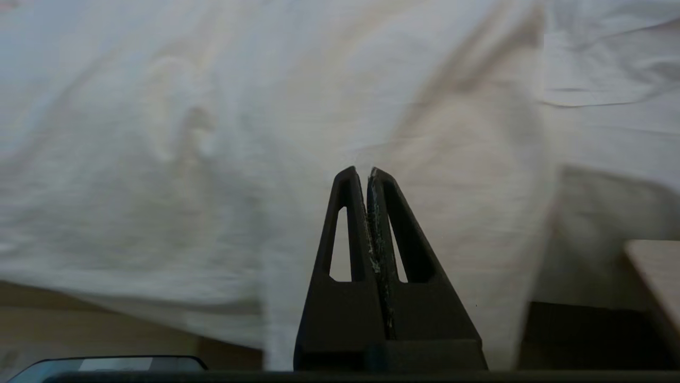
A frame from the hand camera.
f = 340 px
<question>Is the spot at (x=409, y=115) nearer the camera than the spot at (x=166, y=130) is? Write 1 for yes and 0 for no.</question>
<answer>1</answer>
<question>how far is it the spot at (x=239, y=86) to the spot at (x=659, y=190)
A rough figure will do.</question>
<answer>About 0.43 m</answer>
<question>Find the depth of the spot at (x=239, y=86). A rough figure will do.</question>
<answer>About 0.35 m</answer>
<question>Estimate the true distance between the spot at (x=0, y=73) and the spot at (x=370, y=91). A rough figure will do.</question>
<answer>About 0.38 m</answer>
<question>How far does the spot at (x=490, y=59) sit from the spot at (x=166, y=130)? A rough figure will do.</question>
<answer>About 0.32 m</answer>
